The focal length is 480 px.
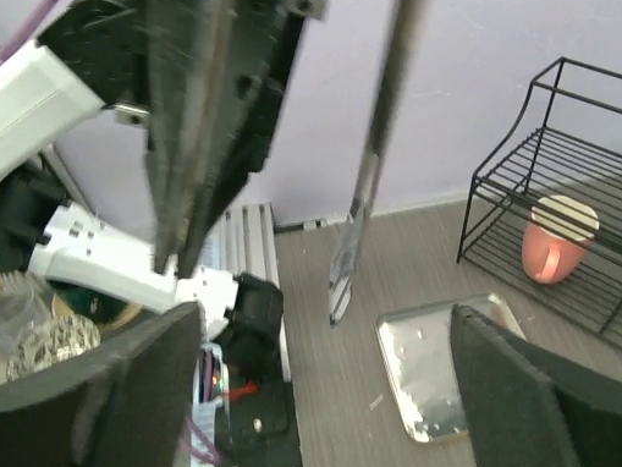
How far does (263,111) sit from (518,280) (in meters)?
0.559

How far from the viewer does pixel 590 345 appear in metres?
0.592

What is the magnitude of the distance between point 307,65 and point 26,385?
0.650 metres

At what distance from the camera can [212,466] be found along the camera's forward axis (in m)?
0.544

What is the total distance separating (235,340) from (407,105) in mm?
448

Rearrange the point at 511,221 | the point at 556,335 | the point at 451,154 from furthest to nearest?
1. the point at 451,154
2. the point at 511,221
3. the point at 556,335

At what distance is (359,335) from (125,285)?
1.032ft

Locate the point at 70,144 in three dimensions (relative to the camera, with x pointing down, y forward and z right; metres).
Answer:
(-0.128, 0.714, -0.350)

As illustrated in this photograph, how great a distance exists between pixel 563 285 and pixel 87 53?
63.7cm

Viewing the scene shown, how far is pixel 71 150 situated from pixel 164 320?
2.275 ft

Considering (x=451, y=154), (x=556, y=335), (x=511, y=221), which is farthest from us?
(x=451, y=154)

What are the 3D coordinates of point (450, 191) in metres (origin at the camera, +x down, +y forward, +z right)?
(-0.077, 0.876, 0.257)

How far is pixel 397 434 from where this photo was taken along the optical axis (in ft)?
1.788

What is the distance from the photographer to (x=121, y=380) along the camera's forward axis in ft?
0.294

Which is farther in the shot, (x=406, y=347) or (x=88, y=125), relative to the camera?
(x=88, y=125)

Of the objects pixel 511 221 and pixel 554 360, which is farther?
pixel 511 221

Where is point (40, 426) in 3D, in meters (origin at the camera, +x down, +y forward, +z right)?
(0.026, 0.066, -0.037)

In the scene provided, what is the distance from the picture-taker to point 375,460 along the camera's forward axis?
528 mm

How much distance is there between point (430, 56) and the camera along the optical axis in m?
0.689

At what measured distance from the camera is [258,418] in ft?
1.872

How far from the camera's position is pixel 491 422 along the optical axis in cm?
10.1

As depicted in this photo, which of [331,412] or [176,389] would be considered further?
[331,412]

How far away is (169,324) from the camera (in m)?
0.117
